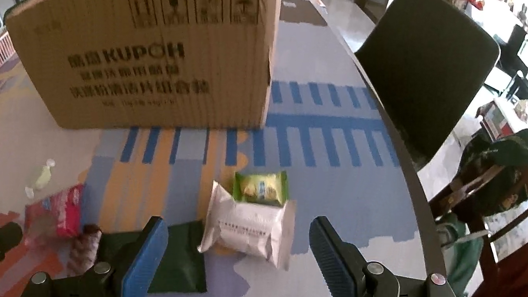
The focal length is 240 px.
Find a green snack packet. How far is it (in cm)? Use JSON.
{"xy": [257, 188], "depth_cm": 17.4}
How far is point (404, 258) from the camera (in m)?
0.151
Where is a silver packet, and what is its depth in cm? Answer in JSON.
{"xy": [251, 229], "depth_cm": 14.7}
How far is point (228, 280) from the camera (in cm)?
15.0
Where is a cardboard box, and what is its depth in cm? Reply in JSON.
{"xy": [167, 37], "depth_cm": 14.1}
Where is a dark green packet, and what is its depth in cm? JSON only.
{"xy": [179, 273], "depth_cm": 14.5}
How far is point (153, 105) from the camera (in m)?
0.195
